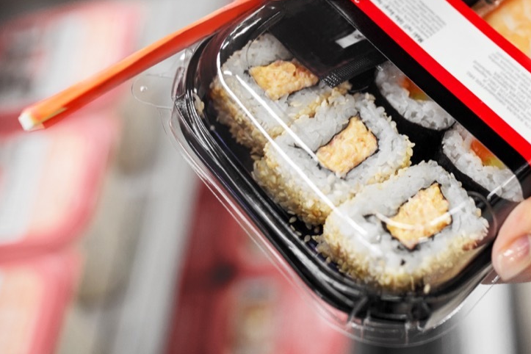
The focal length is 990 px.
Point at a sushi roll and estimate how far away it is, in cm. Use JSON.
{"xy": [406, 230], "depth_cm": 38.1}
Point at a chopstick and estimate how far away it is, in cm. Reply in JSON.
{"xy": [159, 49], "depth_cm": 39.2}
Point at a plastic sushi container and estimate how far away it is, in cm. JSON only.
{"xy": [410, 112], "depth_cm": 40.1}
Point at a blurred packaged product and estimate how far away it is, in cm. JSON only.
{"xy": [63, 64], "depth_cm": 67.5}
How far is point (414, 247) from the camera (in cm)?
38.0
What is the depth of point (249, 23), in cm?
41.9
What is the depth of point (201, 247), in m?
0.702
